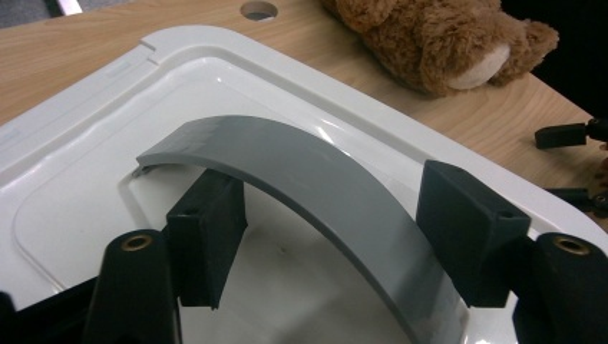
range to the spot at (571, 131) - 30.9 cm.
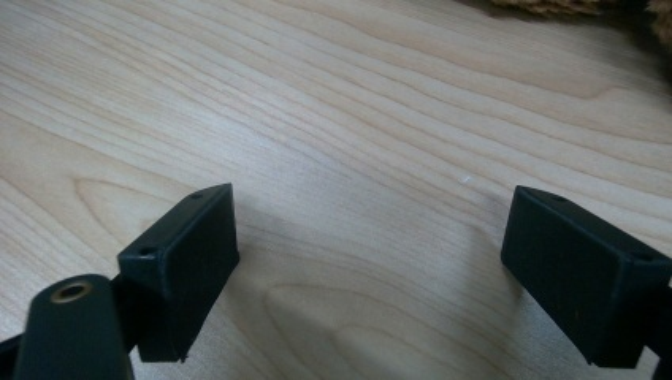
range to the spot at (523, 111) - 13.1 cm.
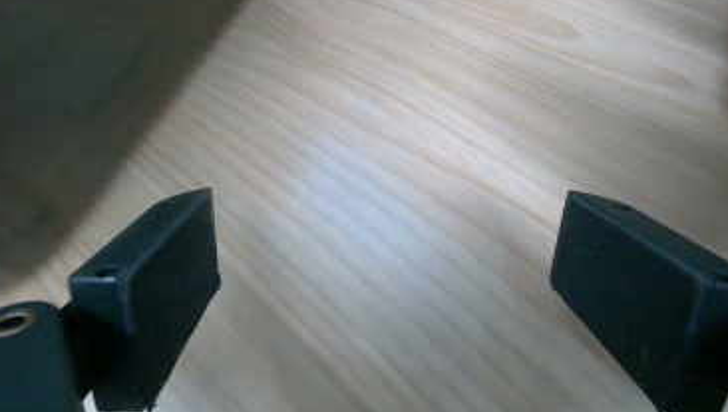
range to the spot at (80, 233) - 13.3 cm.
